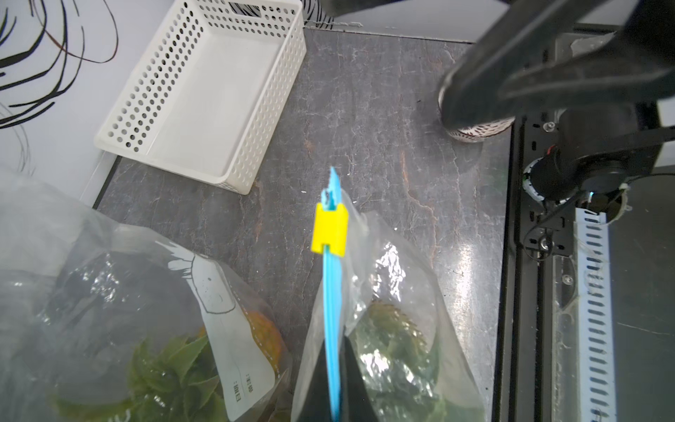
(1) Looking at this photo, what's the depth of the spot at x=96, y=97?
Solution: Around 44.6 centimeters
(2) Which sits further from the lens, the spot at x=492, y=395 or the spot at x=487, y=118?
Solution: The spot at x=492, y=395
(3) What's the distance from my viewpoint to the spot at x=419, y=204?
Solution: Around 37.9 centimeters
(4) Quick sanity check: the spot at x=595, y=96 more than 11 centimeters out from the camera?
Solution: No
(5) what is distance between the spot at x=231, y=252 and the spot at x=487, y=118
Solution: Around 39.9 centimeters
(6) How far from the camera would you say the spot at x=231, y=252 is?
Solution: Around 39.2 centimeters
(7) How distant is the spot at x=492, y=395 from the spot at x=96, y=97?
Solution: Around 79.5 centimeters
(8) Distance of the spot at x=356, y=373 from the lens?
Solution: Around 7.1 centimeters
